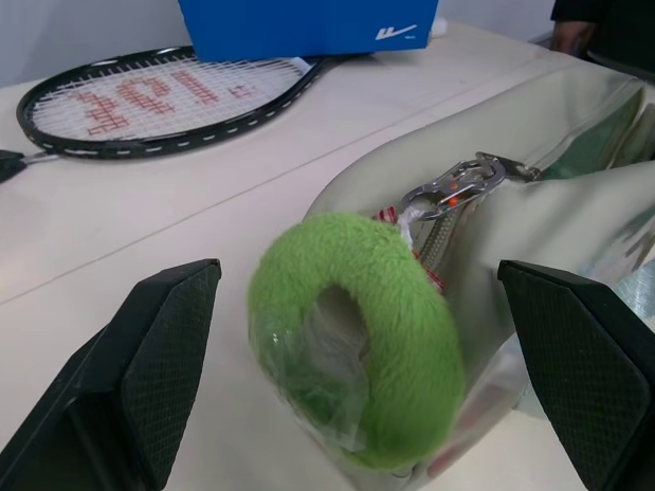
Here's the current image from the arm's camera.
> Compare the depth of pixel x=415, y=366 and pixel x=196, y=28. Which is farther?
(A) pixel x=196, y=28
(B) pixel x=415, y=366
A
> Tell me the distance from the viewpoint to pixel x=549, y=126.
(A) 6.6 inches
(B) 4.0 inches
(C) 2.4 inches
A
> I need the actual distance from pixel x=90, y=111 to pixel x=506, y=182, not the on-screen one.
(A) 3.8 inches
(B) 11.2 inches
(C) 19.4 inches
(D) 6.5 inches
C
